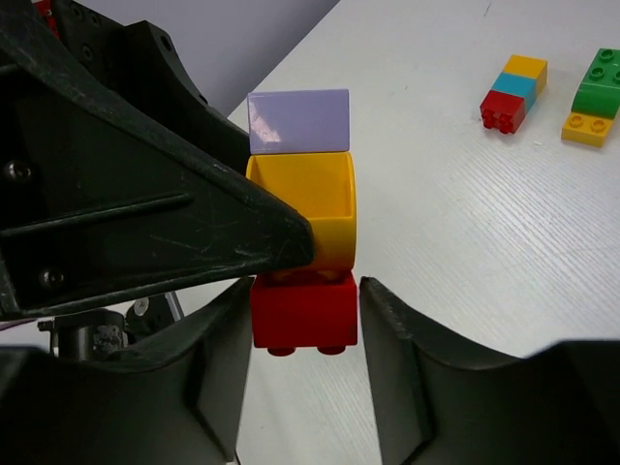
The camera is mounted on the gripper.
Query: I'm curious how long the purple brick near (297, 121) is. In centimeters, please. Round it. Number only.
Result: 3
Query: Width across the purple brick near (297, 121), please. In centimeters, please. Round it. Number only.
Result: 2
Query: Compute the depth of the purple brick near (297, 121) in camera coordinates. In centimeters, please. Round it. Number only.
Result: 12
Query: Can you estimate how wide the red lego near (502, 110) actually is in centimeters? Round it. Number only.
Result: 4
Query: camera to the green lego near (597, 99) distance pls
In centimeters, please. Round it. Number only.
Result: 30
